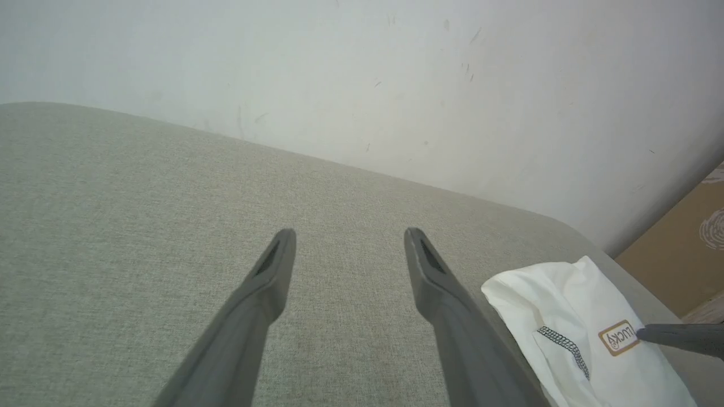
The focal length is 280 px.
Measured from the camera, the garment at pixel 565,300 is 25 cm away.
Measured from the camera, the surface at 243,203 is 27 cm away.
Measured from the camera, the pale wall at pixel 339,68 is 50 cm away.
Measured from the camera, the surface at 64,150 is 26 cm away.
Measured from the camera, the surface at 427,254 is 9 cm away.
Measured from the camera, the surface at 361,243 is 27 cm away.
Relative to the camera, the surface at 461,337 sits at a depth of 6 cm.
